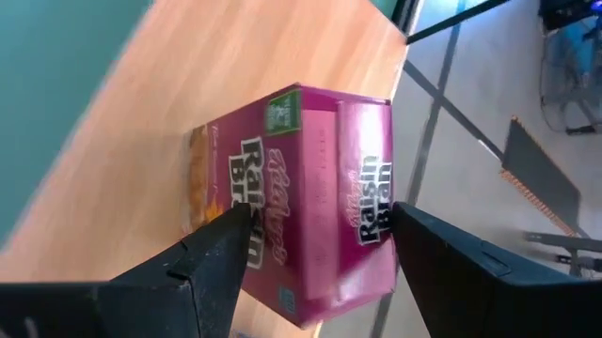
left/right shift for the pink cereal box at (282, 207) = 1.7 centimetres left
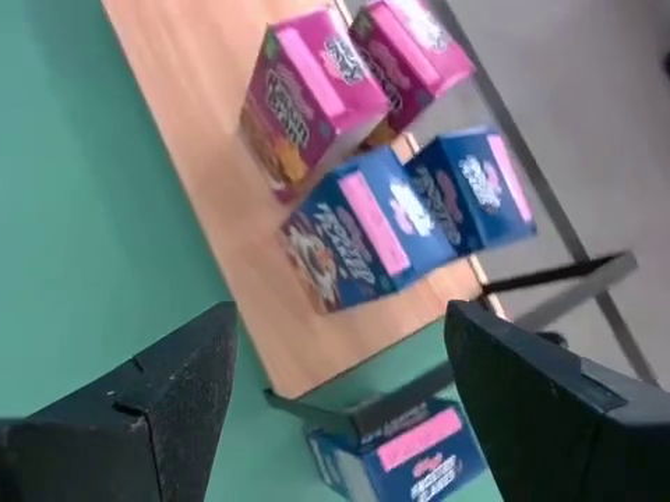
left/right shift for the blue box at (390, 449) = 3.3 centimetres right
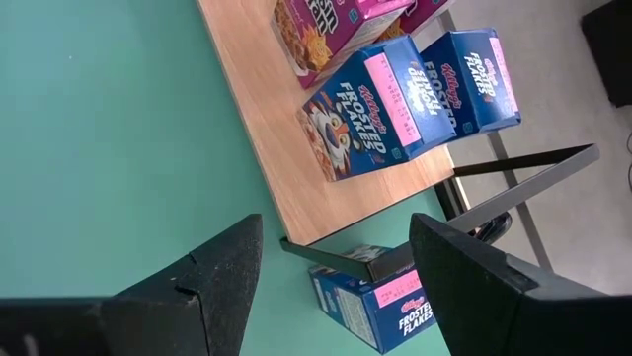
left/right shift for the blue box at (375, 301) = 3.1 centimetres right
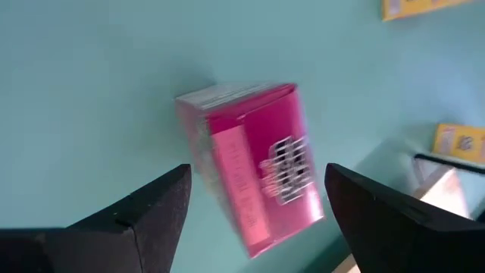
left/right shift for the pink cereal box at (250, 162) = 0.7 centimetres left
